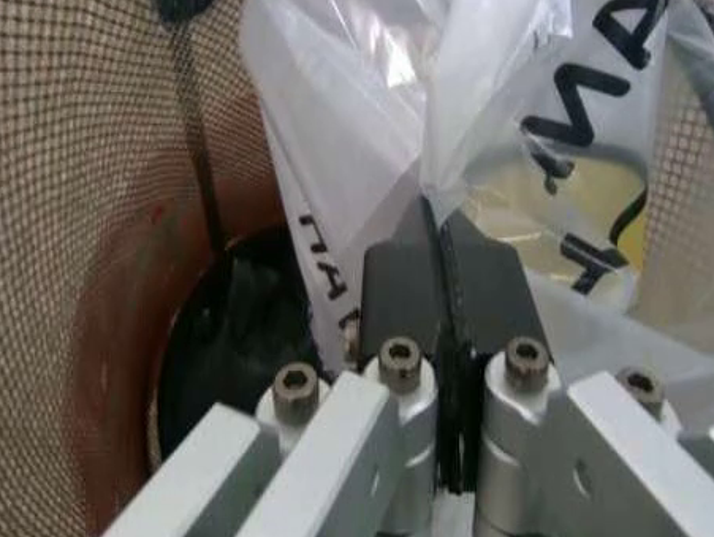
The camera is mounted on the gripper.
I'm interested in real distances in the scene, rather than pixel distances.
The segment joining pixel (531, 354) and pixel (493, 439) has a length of 0.5 in.
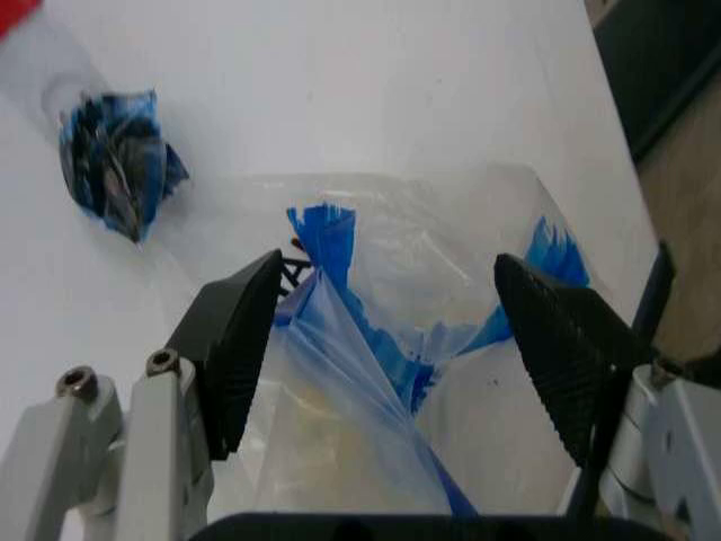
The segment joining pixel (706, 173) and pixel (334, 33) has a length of 30.4 in.
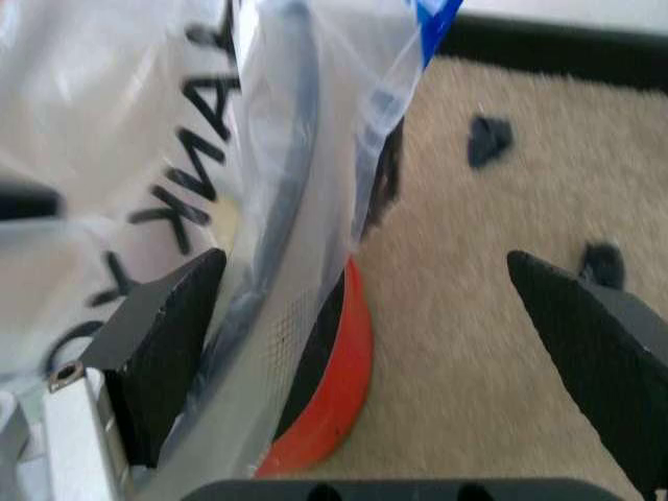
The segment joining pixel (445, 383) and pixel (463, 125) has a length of 9.3 in.
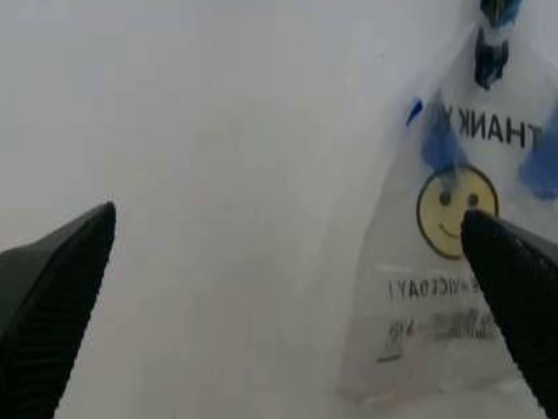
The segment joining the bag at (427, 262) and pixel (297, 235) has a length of 6.7 in.
